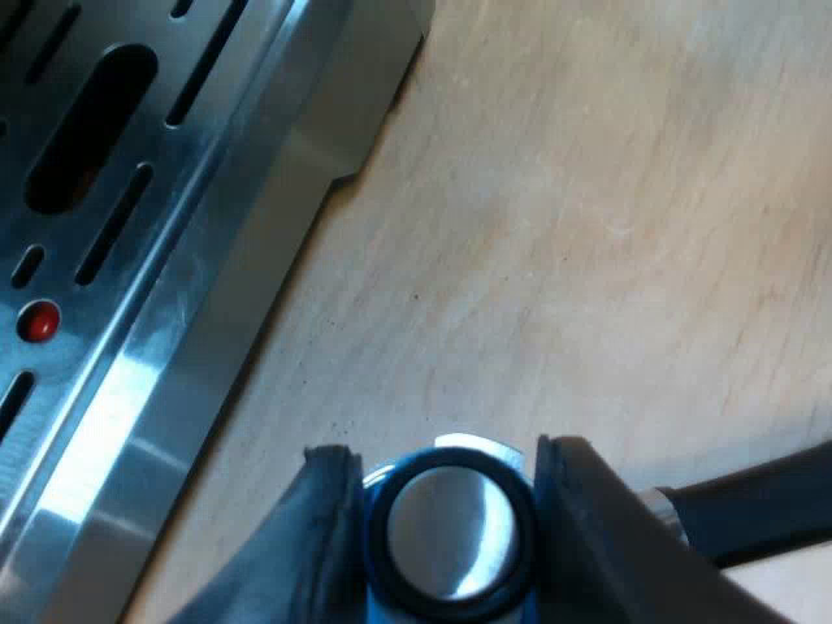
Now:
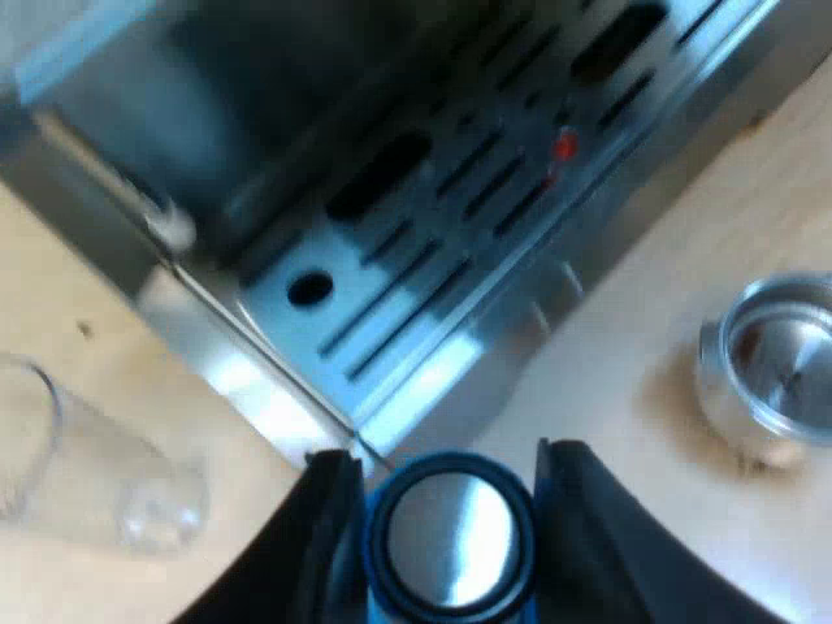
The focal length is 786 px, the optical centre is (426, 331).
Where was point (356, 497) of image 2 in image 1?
on the gripper
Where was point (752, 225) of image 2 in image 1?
[383, 324]
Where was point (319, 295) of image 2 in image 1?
out of view
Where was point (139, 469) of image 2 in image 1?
out of view
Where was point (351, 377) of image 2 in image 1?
out of view
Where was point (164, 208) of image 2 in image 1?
out of view
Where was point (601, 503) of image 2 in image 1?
on the gripper
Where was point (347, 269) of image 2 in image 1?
out of view
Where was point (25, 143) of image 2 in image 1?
out of view
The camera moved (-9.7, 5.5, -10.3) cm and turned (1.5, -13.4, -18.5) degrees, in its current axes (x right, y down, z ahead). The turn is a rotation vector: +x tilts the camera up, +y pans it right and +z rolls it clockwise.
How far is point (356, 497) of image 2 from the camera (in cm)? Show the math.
Same point in image 1: it moves with the camera, so can't triangulate
Depth by eye: about 10.5 cm
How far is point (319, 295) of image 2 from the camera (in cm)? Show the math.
Same point in image 1: out of view, so can't triangulate
Depth by eye: about 30.1 cm
